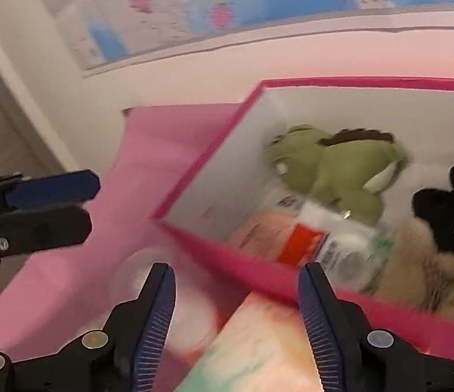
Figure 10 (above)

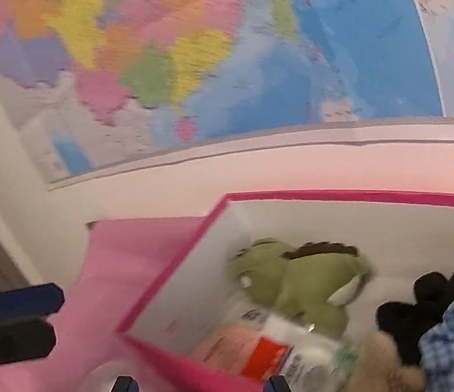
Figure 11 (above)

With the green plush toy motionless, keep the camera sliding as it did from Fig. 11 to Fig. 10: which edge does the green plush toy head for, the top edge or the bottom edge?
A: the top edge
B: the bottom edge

A

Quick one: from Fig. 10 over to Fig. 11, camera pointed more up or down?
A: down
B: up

B

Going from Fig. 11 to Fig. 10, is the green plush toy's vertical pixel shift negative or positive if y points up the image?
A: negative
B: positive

B

